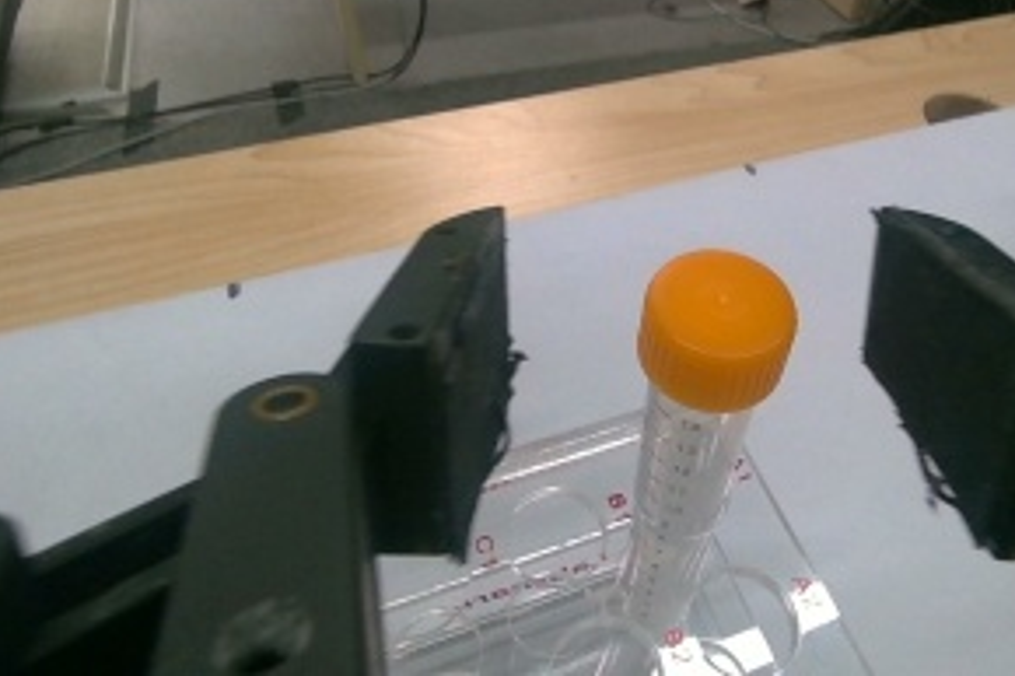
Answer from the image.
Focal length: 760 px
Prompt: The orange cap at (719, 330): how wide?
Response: 1.9 centimetres

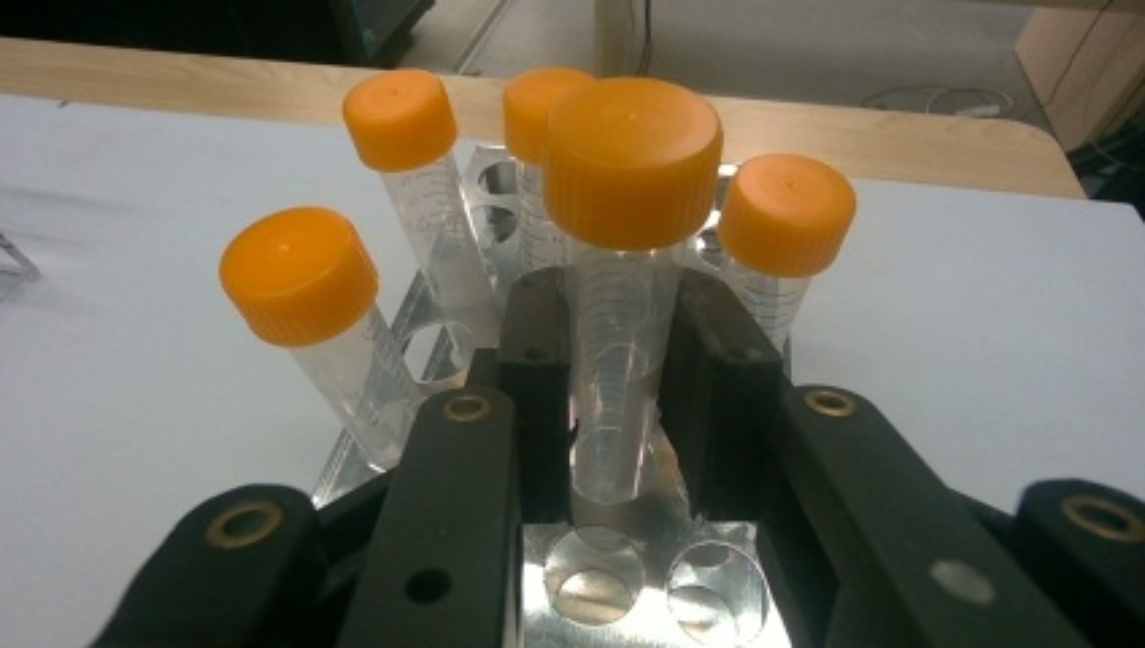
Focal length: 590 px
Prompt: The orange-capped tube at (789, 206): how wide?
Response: 1.9 centimetres

